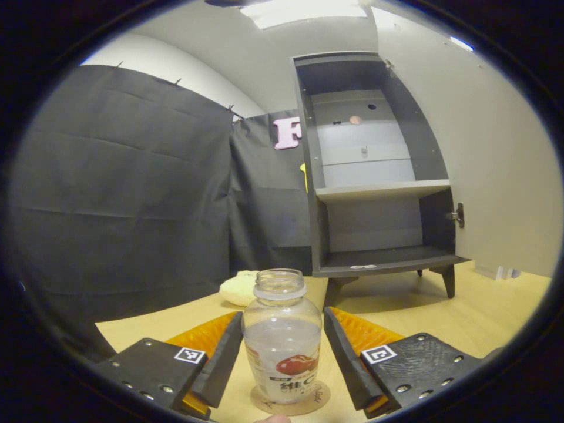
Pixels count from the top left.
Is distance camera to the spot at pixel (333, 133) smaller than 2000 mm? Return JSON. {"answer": true}
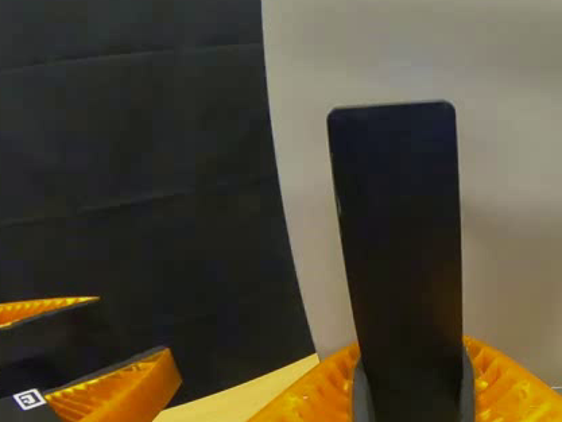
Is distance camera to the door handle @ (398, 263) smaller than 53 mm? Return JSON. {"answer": false}
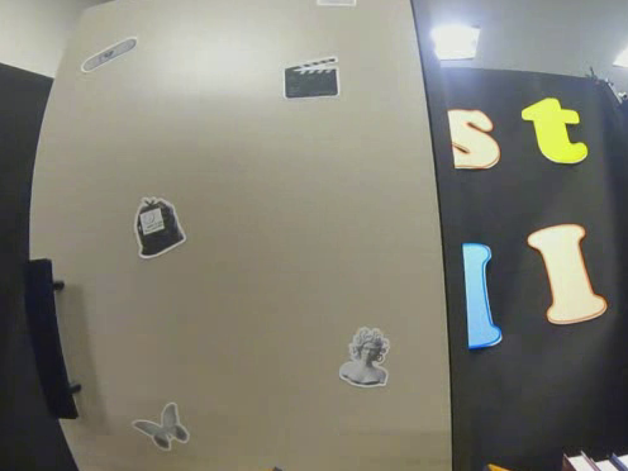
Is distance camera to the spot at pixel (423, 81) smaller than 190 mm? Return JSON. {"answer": false}
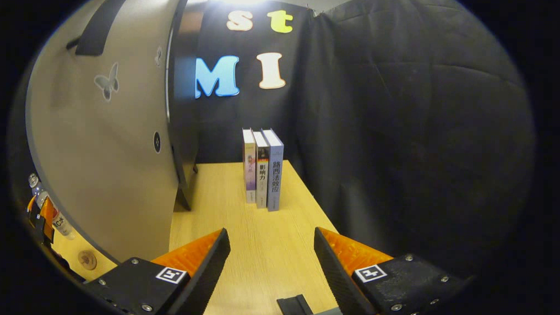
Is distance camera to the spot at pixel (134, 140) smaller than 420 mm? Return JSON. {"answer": true}
